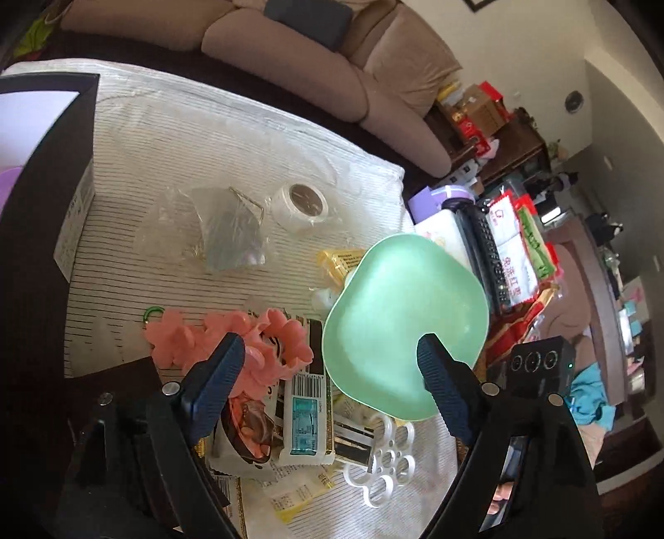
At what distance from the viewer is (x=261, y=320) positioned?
0.17 metres

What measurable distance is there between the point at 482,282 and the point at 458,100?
6.092 ft

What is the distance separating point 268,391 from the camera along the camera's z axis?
6.33 inches

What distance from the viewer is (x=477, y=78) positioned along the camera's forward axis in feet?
4.28

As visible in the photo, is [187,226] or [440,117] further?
[440,117]

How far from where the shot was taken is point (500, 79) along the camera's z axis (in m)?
1.28

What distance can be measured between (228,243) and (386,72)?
132.1 centimetres

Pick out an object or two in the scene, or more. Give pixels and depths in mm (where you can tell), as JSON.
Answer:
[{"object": "tape roll", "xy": [300, 203], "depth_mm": 259}, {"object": "clear bag", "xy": [224, 236]}, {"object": "barcoded snack packet", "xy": [307, 414], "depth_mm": 167}, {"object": "mint-green square plate", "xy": [402, 319]}, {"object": "black box", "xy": [45, 207]}, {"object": "white flower mould", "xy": [385, 468], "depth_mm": 198}]

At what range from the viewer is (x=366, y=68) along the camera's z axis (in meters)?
0.99

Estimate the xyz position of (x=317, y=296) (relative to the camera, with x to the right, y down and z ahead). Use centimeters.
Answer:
(-1.1, 2.7, 24.1)

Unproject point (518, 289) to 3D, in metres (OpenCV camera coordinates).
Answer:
(0.306, 0.036, 0.333)

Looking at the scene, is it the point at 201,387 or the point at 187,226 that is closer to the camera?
the point at 201,387

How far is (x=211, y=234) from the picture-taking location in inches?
6.69

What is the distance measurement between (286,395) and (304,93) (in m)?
0.82

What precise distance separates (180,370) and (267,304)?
0.10m

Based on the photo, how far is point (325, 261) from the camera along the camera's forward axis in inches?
10.02

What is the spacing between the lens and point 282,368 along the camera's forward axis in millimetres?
167

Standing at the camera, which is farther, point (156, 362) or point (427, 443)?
point (427, 443)
